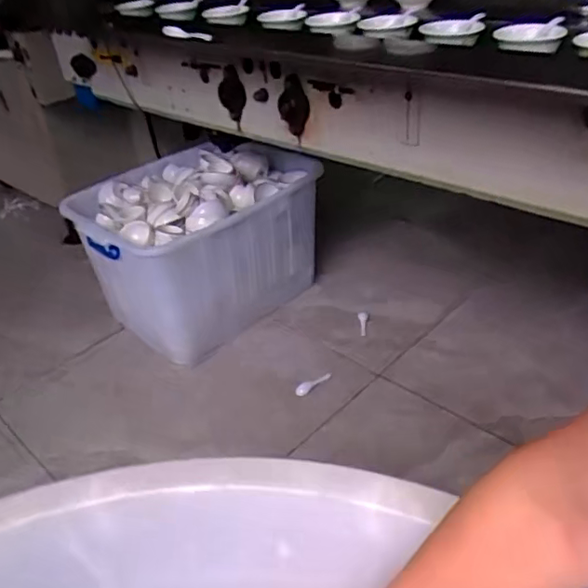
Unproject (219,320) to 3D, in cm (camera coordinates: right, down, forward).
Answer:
(-21.6, 7.7, 167.8)

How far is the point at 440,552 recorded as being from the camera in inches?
14.57

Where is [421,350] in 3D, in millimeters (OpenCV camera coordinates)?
(364, 160, 1651)

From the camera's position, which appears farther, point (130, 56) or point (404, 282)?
point (404, 282)

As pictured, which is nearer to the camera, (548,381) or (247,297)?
(548,381)

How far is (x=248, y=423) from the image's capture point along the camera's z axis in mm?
1505

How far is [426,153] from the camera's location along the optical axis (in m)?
1.006

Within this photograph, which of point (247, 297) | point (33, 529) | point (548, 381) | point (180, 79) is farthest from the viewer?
point (247, 297)

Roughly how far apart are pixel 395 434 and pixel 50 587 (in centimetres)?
102.9

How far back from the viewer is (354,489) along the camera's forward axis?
18.10 inches

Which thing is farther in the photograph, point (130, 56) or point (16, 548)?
point (130, 56)

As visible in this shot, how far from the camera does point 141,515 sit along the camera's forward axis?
48.6 centimetres

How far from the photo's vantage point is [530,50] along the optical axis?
89.3 cm

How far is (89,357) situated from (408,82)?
48.24 inches

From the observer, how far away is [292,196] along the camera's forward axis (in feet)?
5.270

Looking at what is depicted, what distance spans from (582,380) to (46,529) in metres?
1.420

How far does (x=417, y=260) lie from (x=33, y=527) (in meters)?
1.615

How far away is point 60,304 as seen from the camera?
1.877 m

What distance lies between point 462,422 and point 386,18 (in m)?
0.926

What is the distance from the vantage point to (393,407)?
5.026 ft

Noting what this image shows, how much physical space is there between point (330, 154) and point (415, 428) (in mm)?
692

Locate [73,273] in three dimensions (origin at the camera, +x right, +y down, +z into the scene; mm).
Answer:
(-757, -72, 1991)

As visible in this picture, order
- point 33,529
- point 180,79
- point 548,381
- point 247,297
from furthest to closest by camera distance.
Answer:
point 247,297 → point 548,381 → point 180,79 → point 33,529
